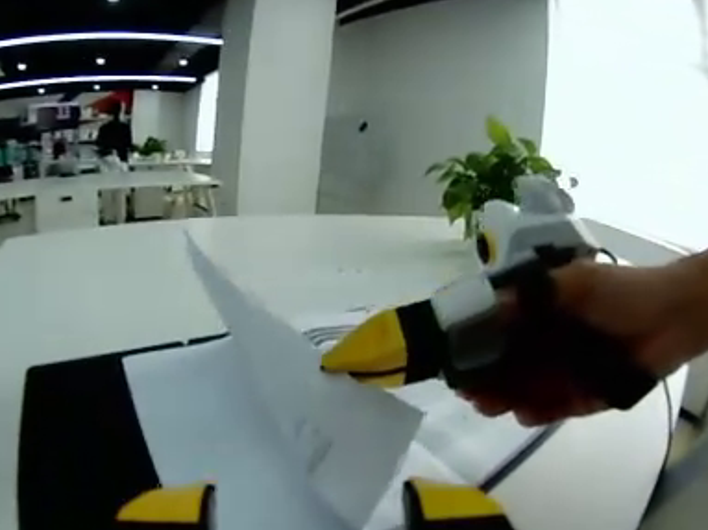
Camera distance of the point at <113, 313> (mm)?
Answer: It's 443 mm away.
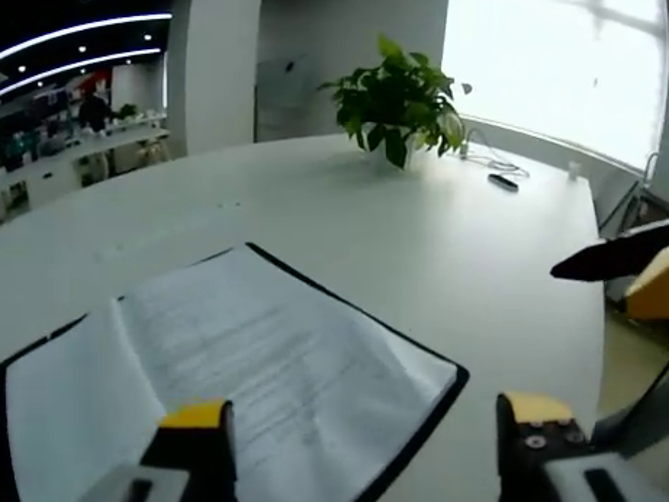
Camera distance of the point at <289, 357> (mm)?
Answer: It's 228 mm away.
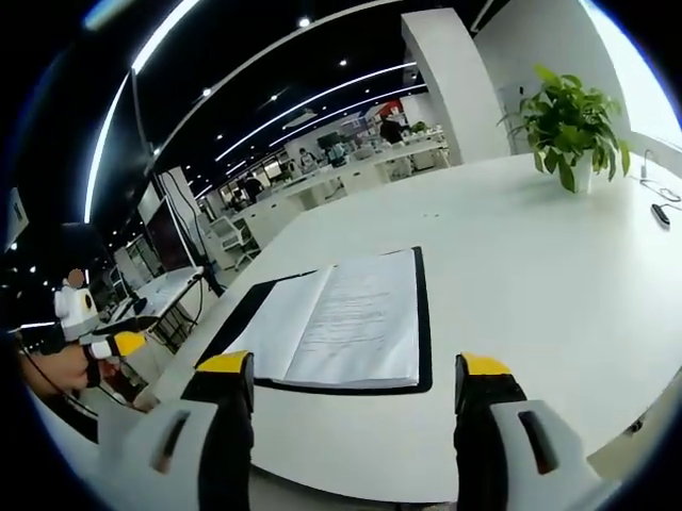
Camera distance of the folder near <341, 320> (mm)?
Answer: It's 349 mm away.
